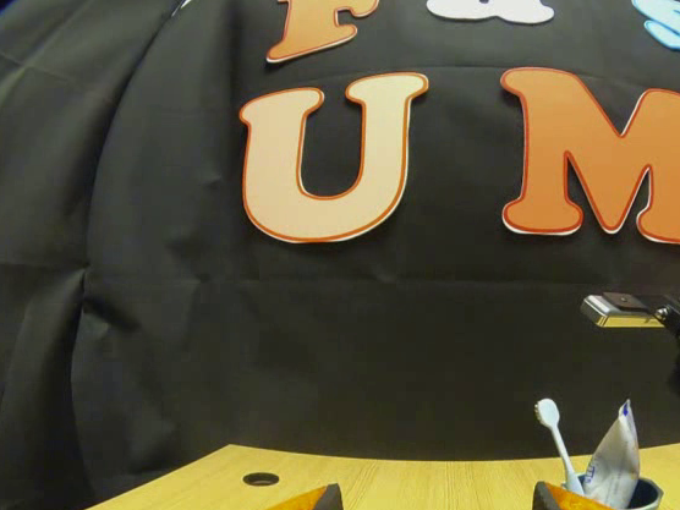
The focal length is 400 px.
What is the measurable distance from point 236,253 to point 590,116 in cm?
62.4

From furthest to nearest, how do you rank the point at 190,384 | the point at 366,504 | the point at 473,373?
the point at 190,384
the point at 473,373
the point at 366,504

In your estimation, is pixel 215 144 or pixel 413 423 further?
pixel 215 144

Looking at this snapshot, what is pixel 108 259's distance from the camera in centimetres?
55.2

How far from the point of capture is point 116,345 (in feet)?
1.819

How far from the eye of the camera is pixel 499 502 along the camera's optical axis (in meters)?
0.375

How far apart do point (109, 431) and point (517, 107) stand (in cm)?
88.0

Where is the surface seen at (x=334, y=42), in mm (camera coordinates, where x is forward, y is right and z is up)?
(648, -39, 461)

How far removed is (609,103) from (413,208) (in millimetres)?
397

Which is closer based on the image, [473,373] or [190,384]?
[473,373]

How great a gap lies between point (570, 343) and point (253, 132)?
0.648 metres

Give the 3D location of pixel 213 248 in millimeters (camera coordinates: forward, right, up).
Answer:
(651, -218, 19)

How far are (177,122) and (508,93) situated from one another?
1.850 ft

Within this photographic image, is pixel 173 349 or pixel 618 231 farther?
pixel 173 349

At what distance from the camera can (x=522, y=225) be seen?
1.686ft

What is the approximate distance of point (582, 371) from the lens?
0.478m

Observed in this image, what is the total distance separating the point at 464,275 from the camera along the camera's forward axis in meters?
0.537

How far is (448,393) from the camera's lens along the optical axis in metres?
0.529

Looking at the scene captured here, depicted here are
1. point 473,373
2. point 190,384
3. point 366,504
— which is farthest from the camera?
point 190,384

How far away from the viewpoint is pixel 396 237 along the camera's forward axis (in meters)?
0.566

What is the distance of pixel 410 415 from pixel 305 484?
20.4 cm

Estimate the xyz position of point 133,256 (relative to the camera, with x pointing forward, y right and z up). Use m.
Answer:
(0.585, -0.341, 0.014)

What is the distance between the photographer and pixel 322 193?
0.597m
